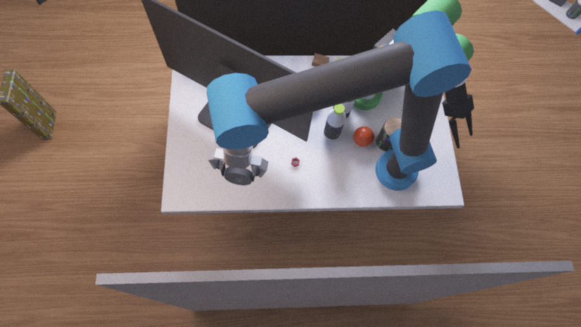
1. Which of the two, point [184, 270] or the jar at [385, 133], is further from the camera?
Point [184, 270].
2. Is the ball at [364, 136] less than 1.8 feet from the camera?
Nope.
3. What's the distance from my viewpoint to point [340, 125], in feet? A rough figure will do.
4 feet.
4. How far back from the lens is the block at [320, 60], in feet? A rough figure will do.
5 feet.
5. Which is nearer to the camera, would you say: point [419, 118] or point [372, 102]?
Point [419, 118].
